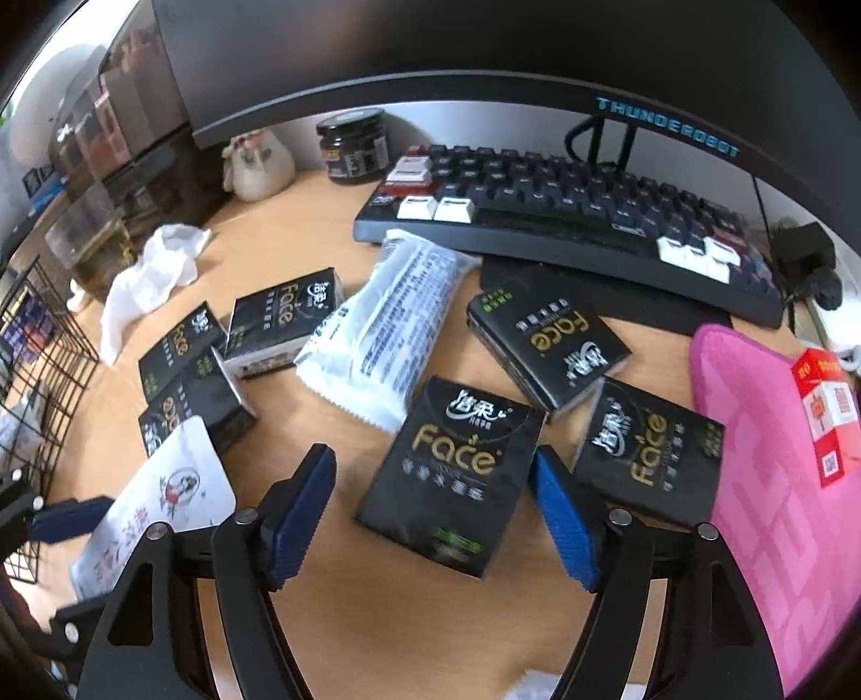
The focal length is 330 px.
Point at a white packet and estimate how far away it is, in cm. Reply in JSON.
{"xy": [366, 356], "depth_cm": 13.0}
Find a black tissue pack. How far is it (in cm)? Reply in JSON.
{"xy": [446, 487], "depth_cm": 10.2}
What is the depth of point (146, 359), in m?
0.150
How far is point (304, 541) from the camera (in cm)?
7.9
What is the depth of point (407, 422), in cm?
11.6
